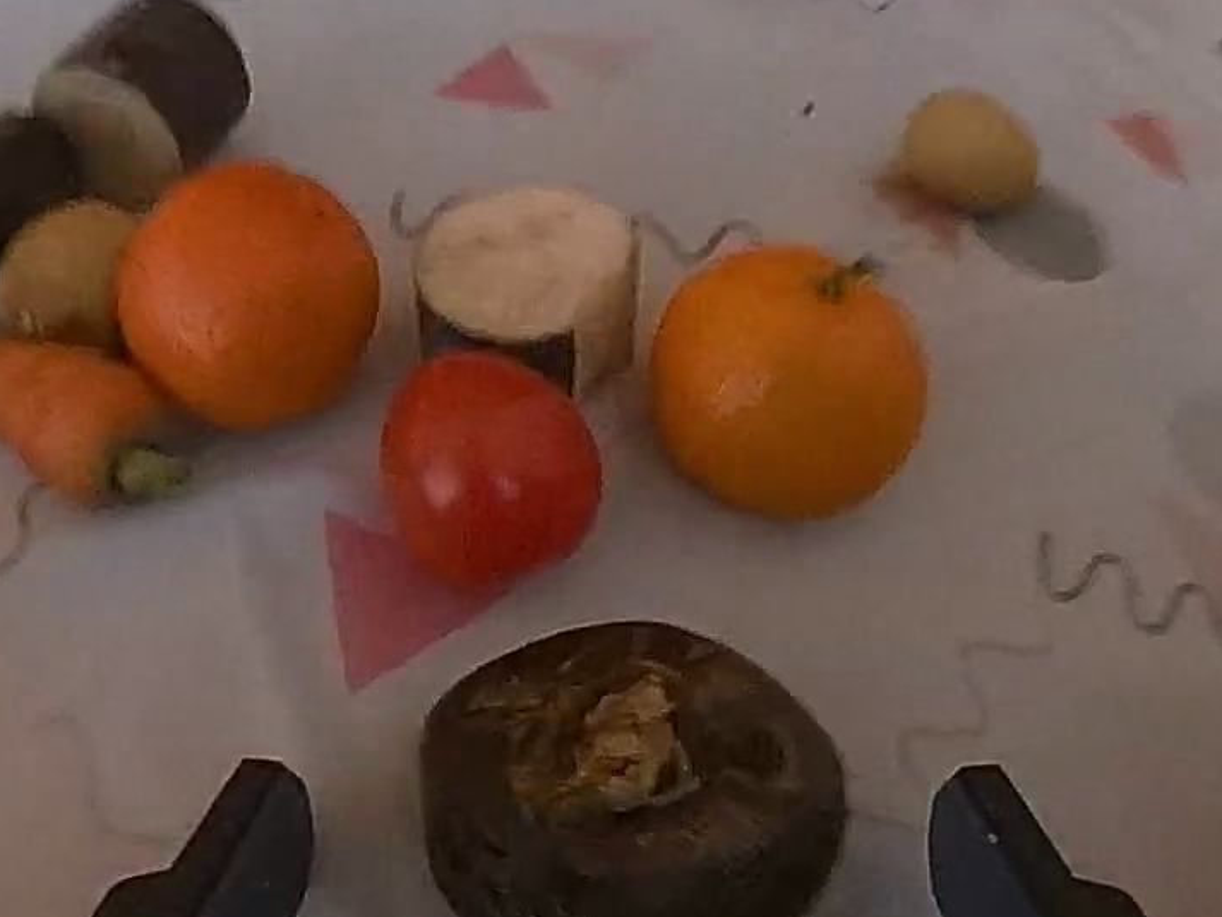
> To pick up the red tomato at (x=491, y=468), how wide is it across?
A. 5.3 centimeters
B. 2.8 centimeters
B
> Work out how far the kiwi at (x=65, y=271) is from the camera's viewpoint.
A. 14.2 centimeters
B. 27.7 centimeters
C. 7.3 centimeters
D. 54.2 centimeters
A
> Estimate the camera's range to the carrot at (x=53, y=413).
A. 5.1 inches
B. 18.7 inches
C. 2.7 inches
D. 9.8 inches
A
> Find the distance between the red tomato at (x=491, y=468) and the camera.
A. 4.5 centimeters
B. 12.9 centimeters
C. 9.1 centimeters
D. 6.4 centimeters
B
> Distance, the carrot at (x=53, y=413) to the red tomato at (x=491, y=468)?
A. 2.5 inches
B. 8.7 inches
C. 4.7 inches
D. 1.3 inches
A
